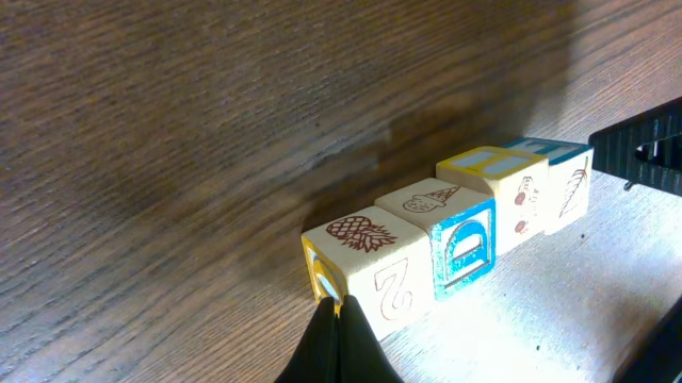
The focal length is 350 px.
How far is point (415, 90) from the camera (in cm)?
12.7
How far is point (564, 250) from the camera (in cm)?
21.1
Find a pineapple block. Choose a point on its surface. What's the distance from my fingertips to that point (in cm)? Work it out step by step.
Where the fingertips would meet: pixel (338, 314), depth ≈ 9.5 cm
Pineapple block: pixel (368, 249), depth ≈ 10.0 cm
Forward = object depth − fingertip depth = 10.0 − 9.5 = 0.5 cm
Right of the fingertips ≈ 0.9 cm
Down from the fingertips ≈ -1.7 cm
Total distance = √(forward² + right² + down²) = √(0.5² + 0.9² + (-1.7)²) = 2.0 cm
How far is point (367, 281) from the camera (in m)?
0.095
